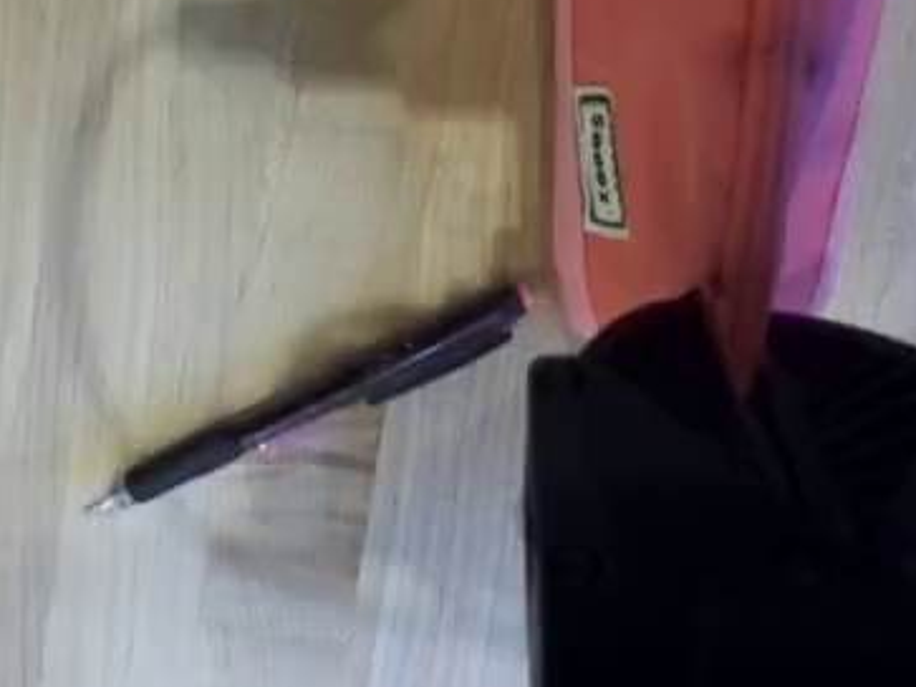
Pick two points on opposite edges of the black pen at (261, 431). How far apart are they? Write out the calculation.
Actual size ~ 14.6 cm
Endpoints: (93, 513), (527, 303)
Size in the image = sqrt((527 - 93)**2 + (513 - 303)**2) = 482 px
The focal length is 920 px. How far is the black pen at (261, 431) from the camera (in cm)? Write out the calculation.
Depth = focal length * actual size / size in the image = 920 * 14.6 / 482 = 27.9 cm
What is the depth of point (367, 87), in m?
0.26
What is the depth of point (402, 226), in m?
0.27
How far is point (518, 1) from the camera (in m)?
0.26
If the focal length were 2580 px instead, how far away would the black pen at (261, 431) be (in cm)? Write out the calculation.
Depth = focal length * actual size / size in the image = 2580 * 14.6 / 482 = 78.1 cm
